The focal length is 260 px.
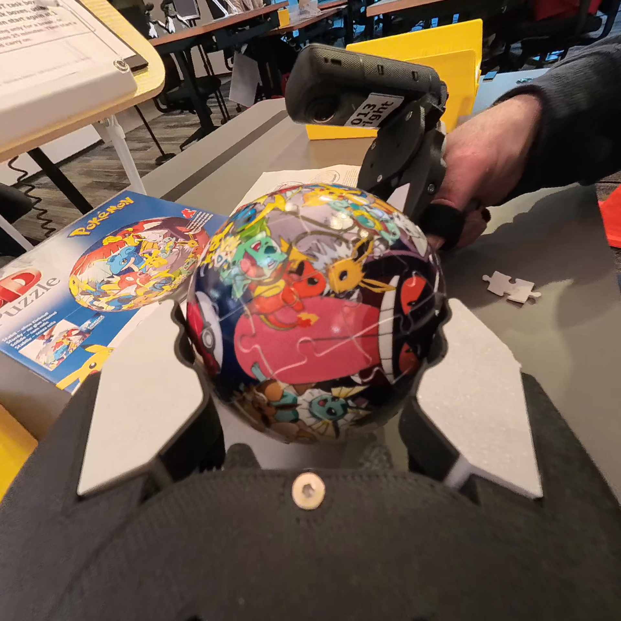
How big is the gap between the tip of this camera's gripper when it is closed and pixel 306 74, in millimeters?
132

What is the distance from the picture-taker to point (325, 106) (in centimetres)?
17.6

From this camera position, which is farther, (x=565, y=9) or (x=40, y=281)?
(x=565, y=9)

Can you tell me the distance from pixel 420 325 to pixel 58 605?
4.08 inches

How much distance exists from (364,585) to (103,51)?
437 millimetres

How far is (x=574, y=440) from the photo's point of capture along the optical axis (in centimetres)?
6.1

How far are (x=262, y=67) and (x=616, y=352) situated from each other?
3650mm

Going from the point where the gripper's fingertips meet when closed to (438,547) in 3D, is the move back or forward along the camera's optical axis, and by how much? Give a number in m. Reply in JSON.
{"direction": "back", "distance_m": 0.100}

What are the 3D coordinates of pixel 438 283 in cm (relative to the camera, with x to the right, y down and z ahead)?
(5.1, -1.1, 10.5)

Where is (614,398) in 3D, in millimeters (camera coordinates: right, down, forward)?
(187, 54, 160)

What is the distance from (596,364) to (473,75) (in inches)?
16.28

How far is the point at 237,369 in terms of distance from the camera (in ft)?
0.31

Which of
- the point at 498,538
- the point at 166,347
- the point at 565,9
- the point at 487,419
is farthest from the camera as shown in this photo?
the point at 565,9

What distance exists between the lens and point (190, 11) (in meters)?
2.44

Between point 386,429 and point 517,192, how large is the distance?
0.23 metres

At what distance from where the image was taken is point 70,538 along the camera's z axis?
46mm

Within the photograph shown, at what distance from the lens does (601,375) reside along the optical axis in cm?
17.0

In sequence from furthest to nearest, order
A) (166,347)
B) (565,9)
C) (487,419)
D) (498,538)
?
1. (565,9)
2. (166,347)
3. (487,419)
4. (498,538)

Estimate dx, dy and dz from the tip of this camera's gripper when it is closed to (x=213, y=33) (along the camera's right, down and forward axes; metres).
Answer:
(-0.685, -1.939, 1.692)

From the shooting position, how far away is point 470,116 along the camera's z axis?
1.497ft

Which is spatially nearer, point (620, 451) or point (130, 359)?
point (130, 359)

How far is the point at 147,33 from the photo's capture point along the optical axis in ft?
6.34

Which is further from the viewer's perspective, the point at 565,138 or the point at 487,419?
the point at 565,138

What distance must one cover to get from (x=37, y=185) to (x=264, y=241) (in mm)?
4668

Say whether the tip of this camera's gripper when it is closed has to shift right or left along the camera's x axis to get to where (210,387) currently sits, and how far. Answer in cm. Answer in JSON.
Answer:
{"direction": "left", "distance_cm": 4.2}

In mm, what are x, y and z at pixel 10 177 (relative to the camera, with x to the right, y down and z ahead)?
(-3473, -1535, 3013)

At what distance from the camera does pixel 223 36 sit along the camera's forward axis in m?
1.86
